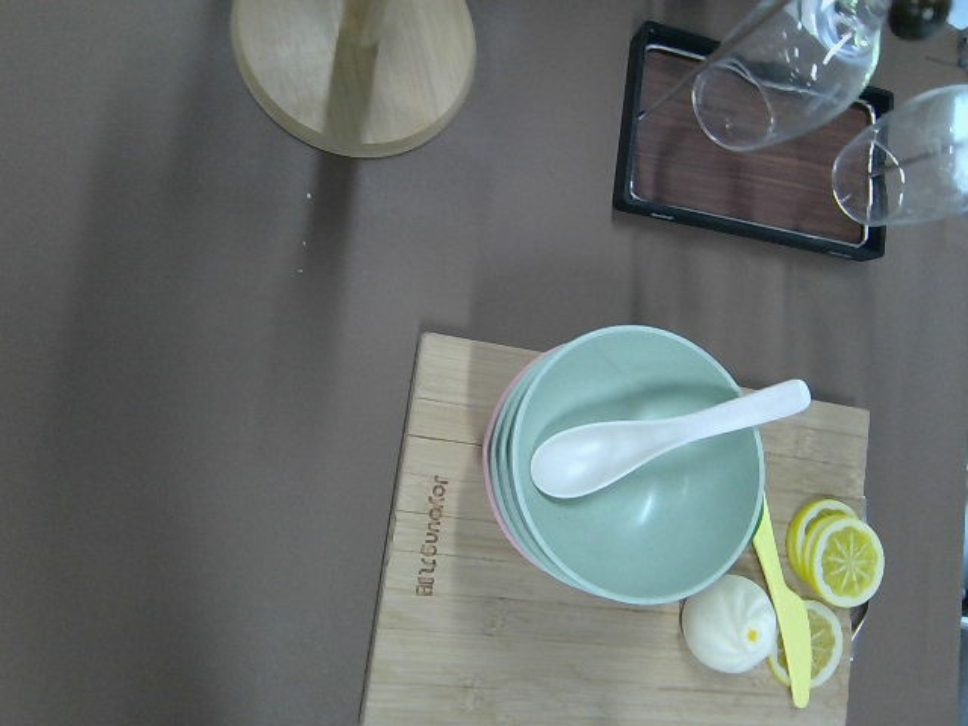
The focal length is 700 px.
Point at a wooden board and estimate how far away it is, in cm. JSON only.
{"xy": [486, 642], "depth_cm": 41.8}
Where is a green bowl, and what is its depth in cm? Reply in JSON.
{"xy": [654, 537], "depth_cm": 37.4}
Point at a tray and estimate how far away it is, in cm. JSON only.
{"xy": [772, 195], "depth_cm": 50.5}
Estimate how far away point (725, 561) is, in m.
0.341
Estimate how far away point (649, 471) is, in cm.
39.2
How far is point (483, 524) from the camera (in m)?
0.421
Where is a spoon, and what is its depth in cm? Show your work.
Pixel: (586, 457)
Edge pixels: (533, 476), (806, 385)
Size in pixels = √((806 − 533)² + (476 − 385)²) = 288 px
Real size ≈ 14.6 cm
Distance = focal length × real size / size in pixels = 700 × 14.6 / 288 = 35.5 cm
